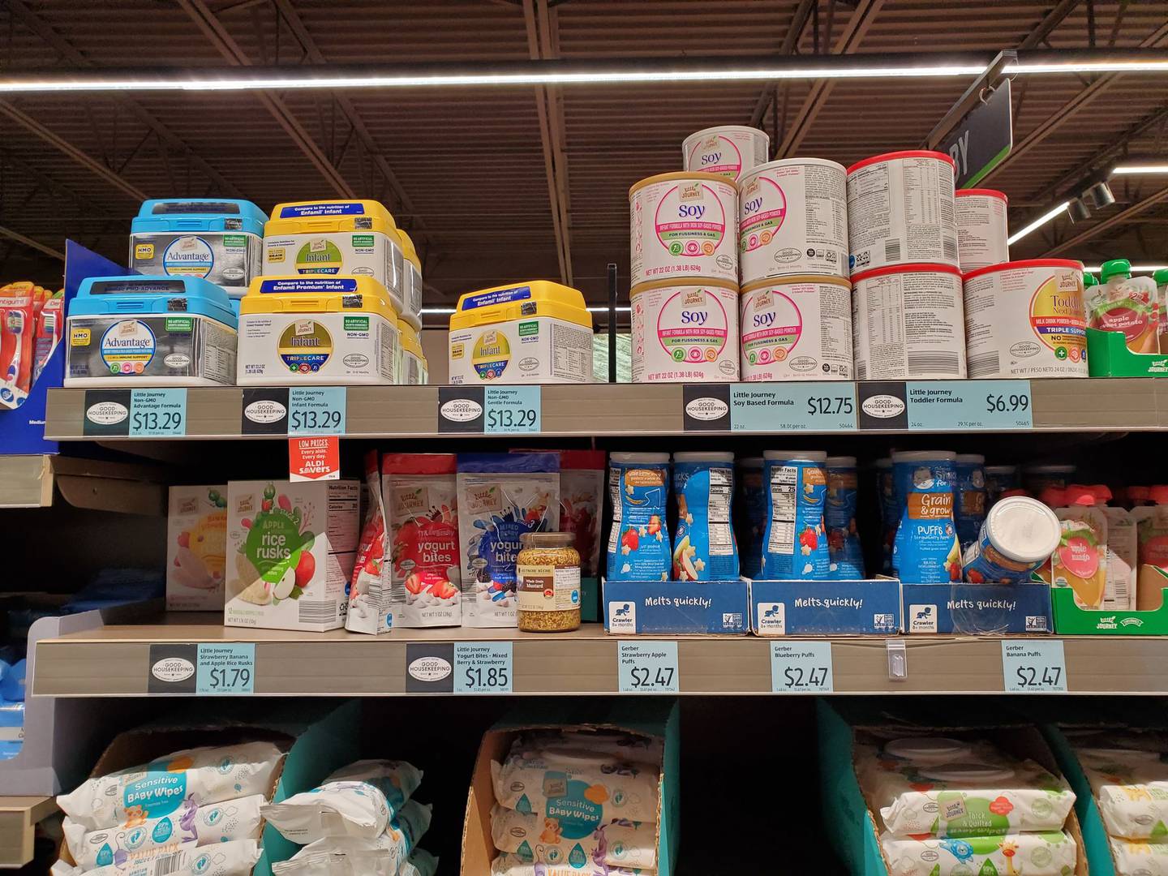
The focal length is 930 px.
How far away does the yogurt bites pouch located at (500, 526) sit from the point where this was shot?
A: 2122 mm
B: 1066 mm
B
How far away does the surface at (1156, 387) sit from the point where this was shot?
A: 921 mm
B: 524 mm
A
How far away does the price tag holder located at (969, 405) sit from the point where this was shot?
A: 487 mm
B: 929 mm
B
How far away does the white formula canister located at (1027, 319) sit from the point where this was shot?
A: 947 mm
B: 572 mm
A
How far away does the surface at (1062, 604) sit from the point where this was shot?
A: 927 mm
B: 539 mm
A
